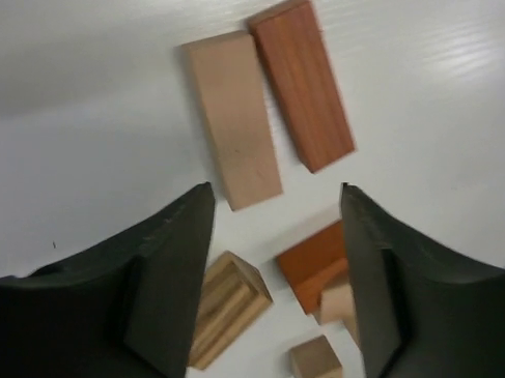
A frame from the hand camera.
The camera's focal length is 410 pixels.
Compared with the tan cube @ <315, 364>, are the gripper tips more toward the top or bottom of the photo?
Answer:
top
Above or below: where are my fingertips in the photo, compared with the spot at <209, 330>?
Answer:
above
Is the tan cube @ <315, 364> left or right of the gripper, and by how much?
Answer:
2.3 cm to the right
